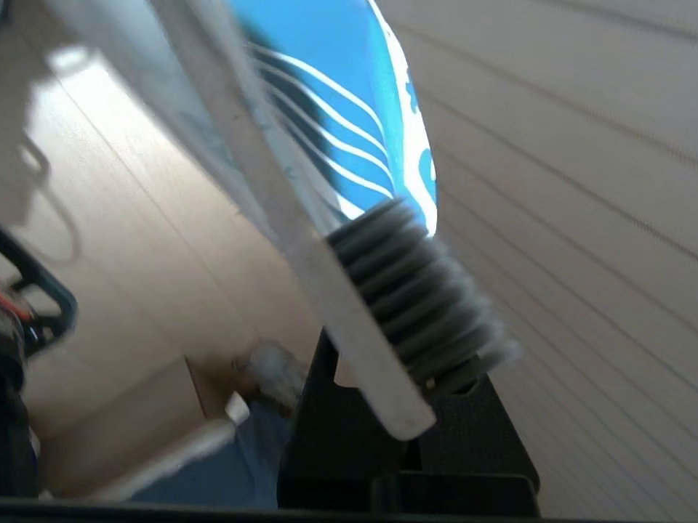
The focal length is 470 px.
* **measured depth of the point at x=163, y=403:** 120.2 cm
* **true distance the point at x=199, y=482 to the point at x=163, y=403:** 34.5 cm
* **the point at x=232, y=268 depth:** 121.4 cm
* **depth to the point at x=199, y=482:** 91.8 cm
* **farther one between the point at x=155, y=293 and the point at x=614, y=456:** the point at x=155, y=293
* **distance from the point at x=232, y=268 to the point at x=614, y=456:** 95.3 cm
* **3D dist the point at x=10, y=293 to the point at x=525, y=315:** 90.0 cm
